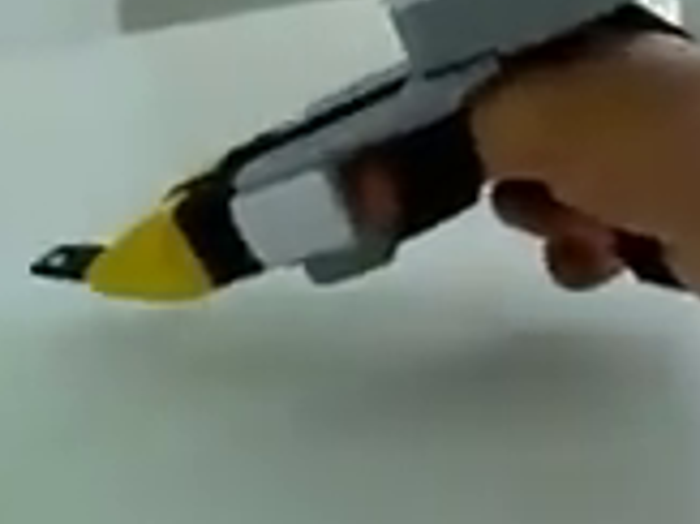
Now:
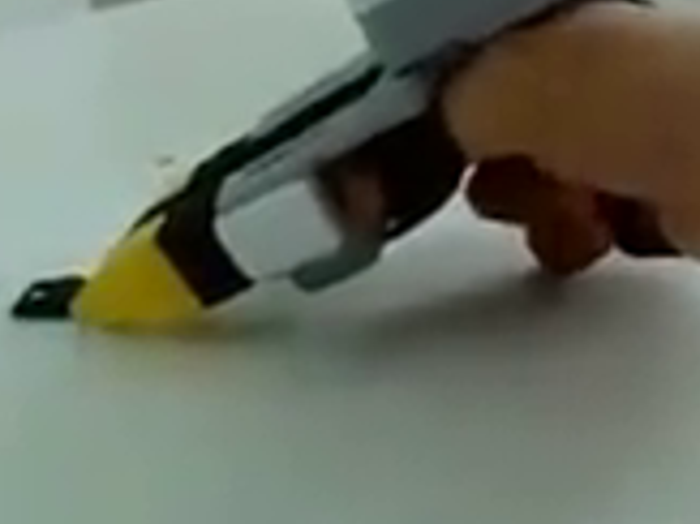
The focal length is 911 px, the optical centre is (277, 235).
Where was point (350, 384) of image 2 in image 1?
[370, 420]
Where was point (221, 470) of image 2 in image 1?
[240, 500]
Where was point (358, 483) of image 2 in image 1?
[376, 518]
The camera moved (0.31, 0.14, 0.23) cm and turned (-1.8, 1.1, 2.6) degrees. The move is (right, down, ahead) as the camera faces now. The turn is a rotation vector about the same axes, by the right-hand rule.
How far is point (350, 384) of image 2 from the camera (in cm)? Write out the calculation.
In image 1: (370, 420)
Lens distortion: small
With the camera's turn undone = (370, 420) rotated by (1.8, -1.1, -2.6) degrees = (359, 386)
Parallax in x = 359 - 350 = 9 px, too small to triangulate
Depth ≈ 24.4 cm
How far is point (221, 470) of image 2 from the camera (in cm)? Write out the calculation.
In image 1: (240, 500)
Lens distortion: too large to triangulate
Depth ≈ 21.4 cm
